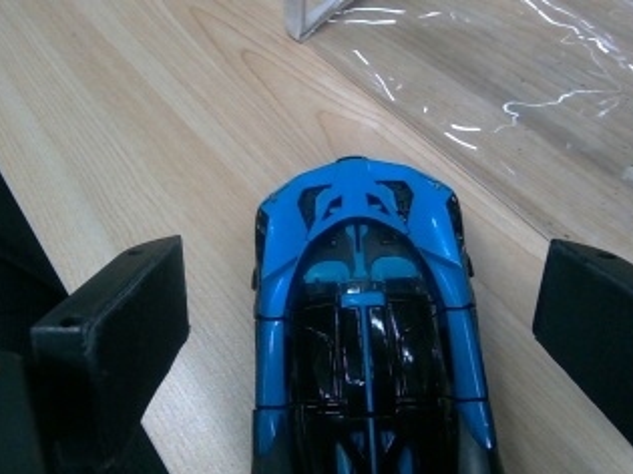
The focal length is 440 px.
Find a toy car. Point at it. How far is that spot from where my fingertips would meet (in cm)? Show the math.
Where the fingertips would meet: at (351, 266), depth ≈ 11.2 cm
Toy car: at (372, 412), depth ≈ 10.8 cm
Forward = object depth - fingertip depth = 10.8 - 11.2 = -0.4 cm
Right of the fingertips ≈ 0.5 cm
Down from the fingertips ≈ 3.6 cm
Total distance = √(forward² + right² + down²) = √((-0.4)² + 0.5² + 3.6²) = 3.7 cm
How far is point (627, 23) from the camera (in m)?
0.199
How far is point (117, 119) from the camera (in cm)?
20.8
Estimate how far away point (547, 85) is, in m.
0.188
